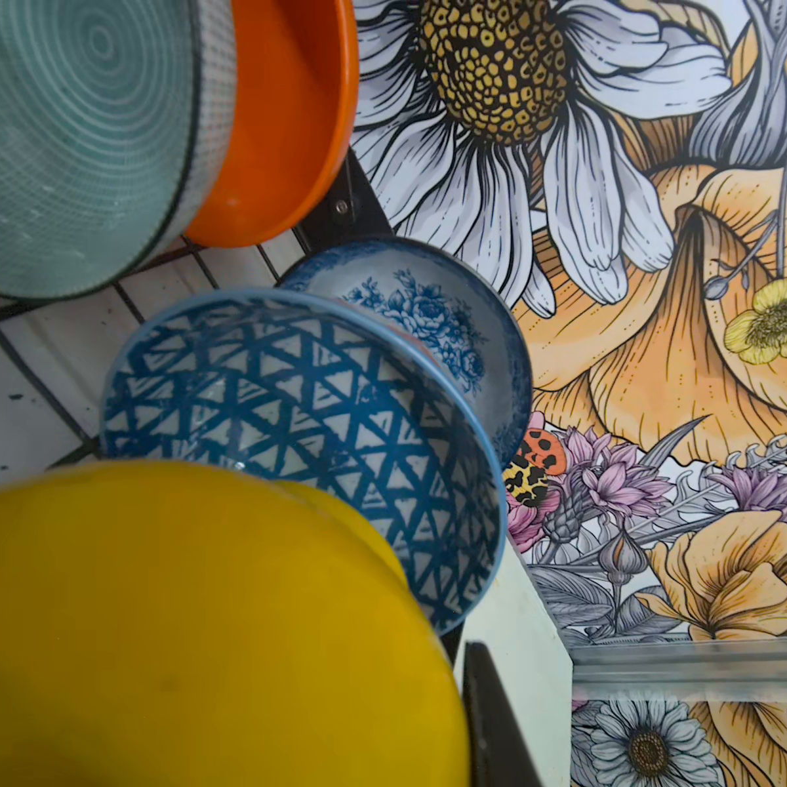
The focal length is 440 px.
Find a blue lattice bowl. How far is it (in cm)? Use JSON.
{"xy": [271, 383], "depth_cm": 15.3}
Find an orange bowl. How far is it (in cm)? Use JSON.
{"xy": [298, 37], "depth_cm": 13.8}
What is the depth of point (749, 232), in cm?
28.2
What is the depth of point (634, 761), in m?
0.459
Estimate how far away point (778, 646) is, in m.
0.449
